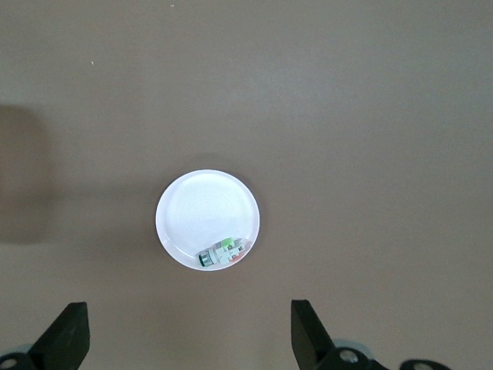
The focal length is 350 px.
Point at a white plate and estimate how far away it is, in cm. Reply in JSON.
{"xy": [207, 207], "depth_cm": 62.3}
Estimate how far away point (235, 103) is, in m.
0.598
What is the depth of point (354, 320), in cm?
65.2
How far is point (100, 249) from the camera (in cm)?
64.3
